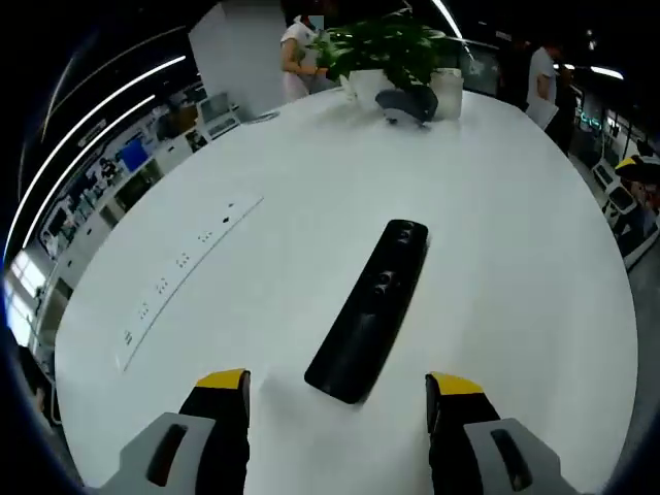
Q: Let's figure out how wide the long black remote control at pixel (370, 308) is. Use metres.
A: 0.042 metres.
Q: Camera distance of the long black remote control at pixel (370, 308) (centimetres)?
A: 14.3 centimetres.
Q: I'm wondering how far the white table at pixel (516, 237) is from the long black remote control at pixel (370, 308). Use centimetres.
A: 18.8 centimetres.
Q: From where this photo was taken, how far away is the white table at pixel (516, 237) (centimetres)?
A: 18.3 centimetres.
